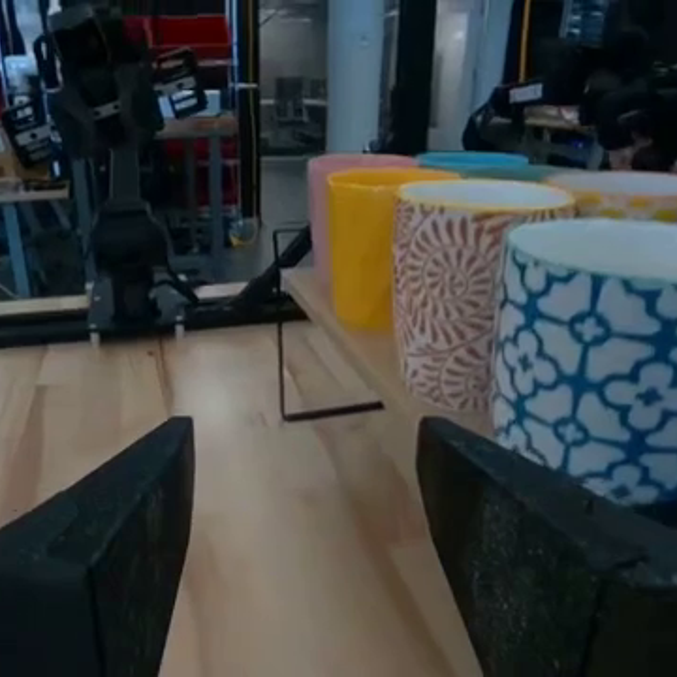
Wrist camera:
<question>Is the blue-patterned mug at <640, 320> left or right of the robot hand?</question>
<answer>Right.</answer>
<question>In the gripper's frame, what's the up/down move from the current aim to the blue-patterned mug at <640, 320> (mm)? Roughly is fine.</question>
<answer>Up: 4 mm.</answer>
